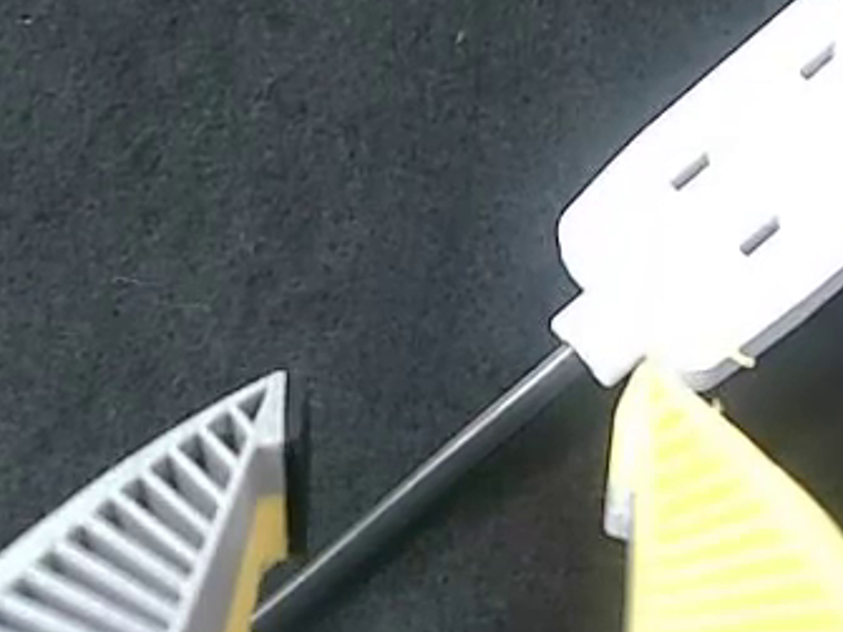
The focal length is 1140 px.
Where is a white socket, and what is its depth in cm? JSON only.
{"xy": [776, 180], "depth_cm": 14.2}
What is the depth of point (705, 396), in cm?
15.2
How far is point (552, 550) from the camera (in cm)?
15.3
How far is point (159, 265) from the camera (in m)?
0.18
